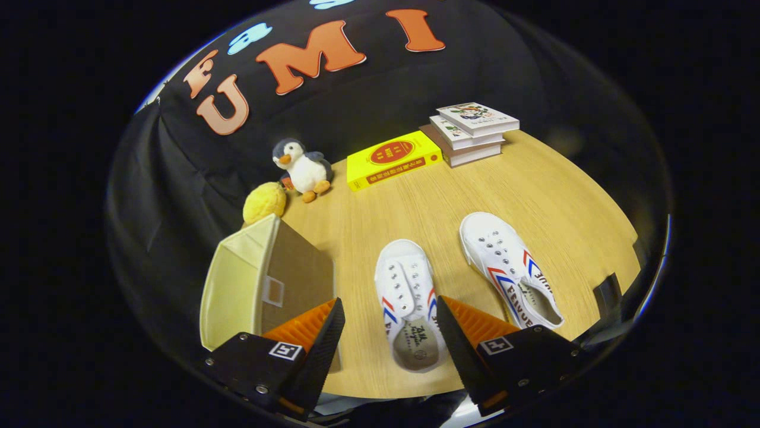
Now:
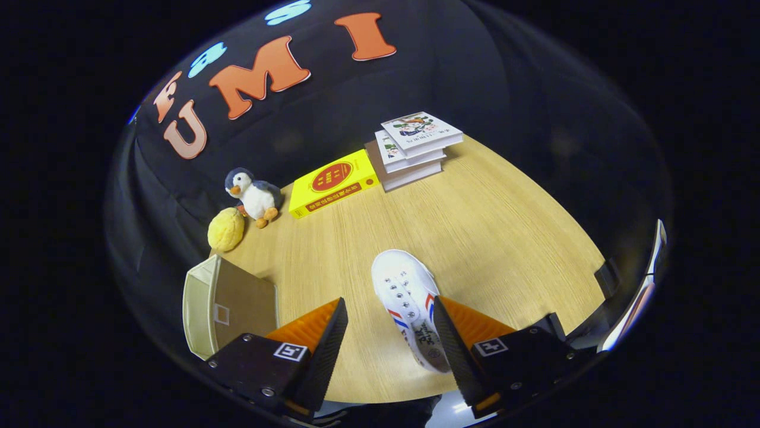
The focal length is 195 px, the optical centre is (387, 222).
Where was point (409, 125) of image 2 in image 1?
[466, 112]
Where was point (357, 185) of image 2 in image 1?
[422, 160]
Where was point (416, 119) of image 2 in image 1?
[471, 107]
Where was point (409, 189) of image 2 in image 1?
[474, 166]
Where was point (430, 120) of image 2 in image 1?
[484, 109]
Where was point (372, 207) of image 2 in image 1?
[440, 179]
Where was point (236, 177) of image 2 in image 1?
[288, 146]
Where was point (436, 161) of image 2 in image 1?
[497, 143]
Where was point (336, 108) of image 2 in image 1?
[391, 91]
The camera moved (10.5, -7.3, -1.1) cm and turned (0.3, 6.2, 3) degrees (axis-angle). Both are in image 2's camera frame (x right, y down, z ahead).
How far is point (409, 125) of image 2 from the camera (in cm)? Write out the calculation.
Match in image 1: (466, 112)
Lens distortion: too large to triangulate
Depth by eye ≈ 50.2 cm
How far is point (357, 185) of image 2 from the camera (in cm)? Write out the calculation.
Match in image 1: (422, 160)
Lens distortion: too large to triangulate
Depth by eye ≈ 48.9 cm
